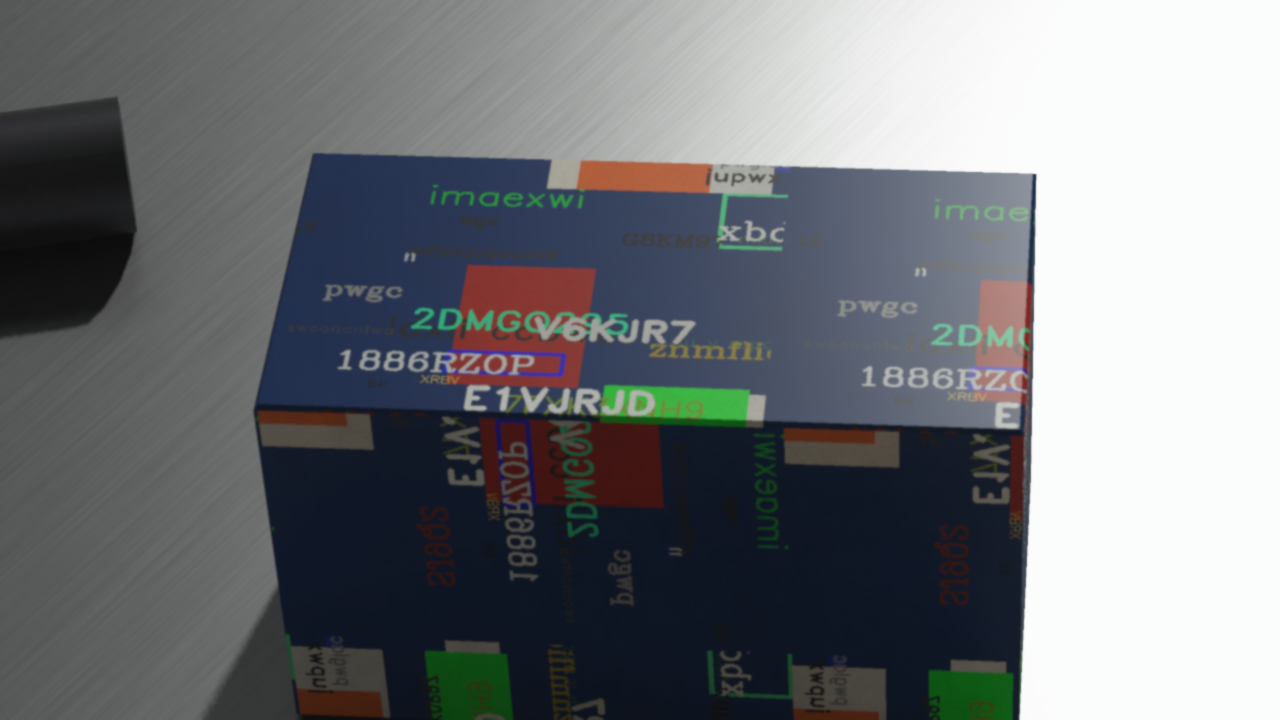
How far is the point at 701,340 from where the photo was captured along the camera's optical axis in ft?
2.474

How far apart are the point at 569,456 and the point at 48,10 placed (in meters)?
0.248

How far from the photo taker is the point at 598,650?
2.555 feet

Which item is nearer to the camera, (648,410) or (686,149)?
(648,410)

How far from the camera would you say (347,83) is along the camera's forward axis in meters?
0.928

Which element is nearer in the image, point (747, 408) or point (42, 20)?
point (747, 408)

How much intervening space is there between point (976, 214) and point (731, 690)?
3.64 inches

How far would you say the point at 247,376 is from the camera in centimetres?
86.4

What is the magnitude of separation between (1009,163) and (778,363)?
0.164m

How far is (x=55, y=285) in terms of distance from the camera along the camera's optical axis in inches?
34.87

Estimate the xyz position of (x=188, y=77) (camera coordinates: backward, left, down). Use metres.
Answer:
(-0.932, 0.093, -0.058)

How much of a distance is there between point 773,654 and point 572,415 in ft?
0.206

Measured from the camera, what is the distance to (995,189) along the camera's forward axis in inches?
30.67

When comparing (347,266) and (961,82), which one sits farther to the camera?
(961,82)

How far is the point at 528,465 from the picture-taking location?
0.750m

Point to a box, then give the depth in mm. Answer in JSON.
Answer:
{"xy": [652, 440], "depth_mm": 743}

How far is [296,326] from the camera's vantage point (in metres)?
0.761

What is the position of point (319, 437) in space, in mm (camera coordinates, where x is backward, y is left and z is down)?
(-750, 53, 13)
